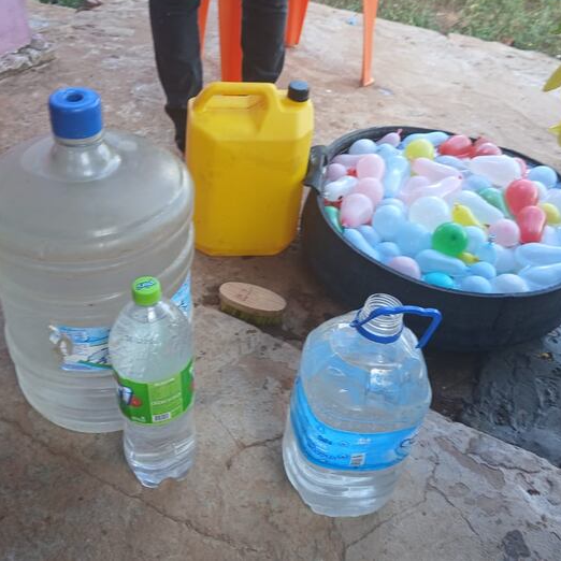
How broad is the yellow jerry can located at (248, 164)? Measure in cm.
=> 19.8 cm
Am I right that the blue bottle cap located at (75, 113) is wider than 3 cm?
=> Yes
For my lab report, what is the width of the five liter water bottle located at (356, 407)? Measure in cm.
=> 16.0 cm
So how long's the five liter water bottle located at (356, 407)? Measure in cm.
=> 27.9 cm
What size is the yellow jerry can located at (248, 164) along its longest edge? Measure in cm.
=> 28.3 cm
